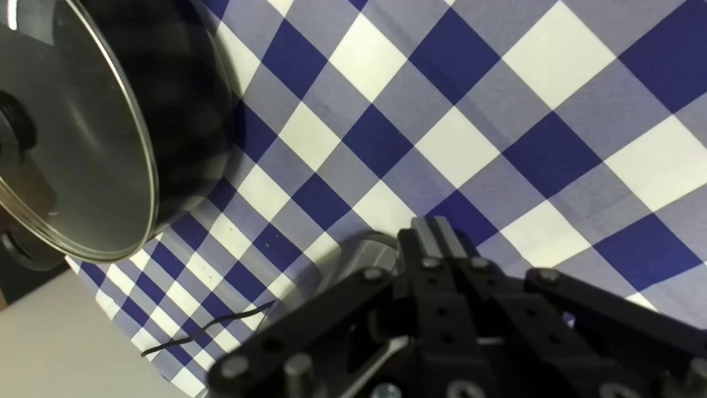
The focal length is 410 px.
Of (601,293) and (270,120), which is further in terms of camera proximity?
(270,120)

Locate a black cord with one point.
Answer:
[237, 316]

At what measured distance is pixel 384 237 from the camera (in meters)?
0.338

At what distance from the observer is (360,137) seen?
1.024 feet

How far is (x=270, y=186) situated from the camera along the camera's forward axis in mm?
376

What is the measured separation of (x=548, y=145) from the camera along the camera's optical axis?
0.846 ft

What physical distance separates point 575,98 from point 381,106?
0.405ft

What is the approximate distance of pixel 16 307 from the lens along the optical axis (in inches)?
34.15

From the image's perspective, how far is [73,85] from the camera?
0.273 meters

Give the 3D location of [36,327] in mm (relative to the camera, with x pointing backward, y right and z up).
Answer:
(-836, -655, -265)

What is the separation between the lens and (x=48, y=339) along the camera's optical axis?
0.819m

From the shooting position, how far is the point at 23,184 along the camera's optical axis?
345 millimetres

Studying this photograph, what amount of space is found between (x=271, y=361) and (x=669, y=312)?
299 mm

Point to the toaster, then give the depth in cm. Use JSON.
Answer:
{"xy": [364, 257], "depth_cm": 31.6}

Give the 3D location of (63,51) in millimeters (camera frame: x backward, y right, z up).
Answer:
(-258, -184, 94)

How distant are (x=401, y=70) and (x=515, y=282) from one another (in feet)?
0.624

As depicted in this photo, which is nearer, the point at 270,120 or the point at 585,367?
the point at 585,367

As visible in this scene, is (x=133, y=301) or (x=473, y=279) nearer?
(x=473, y=279)

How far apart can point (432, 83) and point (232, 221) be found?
252mm
